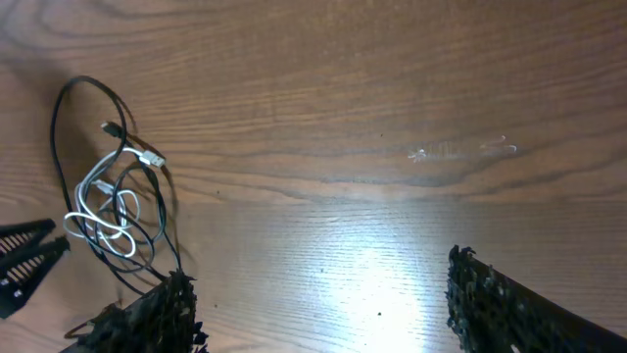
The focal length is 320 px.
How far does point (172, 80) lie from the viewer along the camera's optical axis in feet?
1.166

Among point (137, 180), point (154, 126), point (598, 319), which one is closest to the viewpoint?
point (598, 319)

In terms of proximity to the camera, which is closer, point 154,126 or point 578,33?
point 578,33

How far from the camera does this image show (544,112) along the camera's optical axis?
240 millimetres

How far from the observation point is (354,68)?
0.928 feet

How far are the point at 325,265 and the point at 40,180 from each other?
459 millimetres

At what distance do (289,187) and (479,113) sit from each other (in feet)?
0.610

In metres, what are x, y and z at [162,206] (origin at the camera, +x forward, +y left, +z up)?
(0.397, 0.186, -0.039)

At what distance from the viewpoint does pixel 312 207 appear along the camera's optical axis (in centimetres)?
32.5

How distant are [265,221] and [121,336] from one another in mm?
287

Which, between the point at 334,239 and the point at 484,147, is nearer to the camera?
the point at 484,147

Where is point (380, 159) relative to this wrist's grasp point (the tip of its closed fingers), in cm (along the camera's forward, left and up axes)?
(19.6, -6.4, 4.9)

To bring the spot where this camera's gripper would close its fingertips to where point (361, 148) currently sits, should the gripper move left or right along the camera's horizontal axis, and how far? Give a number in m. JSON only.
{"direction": "right", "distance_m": 0.048}

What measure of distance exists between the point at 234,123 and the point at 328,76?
4.44 inches

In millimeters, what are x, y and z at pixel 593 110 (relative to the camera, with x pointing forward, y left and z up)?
(229, -206, 47)

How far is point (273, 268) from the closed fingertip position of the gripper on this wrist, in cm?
27.5

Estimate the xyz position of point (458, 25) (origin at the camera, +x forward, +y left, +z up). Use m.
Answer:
(0.248, -0.116, 0.117)

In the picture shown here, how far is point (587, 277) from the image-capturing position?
0.251m

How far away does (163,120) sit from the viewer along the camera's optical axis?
372 mm

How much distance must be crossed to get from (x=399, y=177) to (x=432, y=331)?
15.5cm

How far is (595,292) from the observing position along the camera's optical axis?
0.824 feet

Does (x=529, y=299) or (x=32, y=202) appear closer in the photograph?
(x=529, y=299)

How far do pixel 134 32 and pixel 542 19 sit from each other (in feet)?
1.299

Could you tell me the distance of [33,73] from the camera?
435mm

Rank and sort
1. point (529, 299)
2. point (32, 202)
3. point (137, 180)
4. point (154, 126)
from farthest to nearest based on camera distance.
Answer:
1. point (32, 202)
2. point (137, 180)
3. point (154, 126)
4. point (529, 299)

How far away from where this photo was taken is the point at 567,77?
230 mm

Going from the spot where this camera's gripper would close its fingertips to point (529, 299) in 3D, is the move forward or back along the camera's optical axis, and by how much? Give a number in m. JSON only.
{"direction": "back", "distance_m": 0.030}
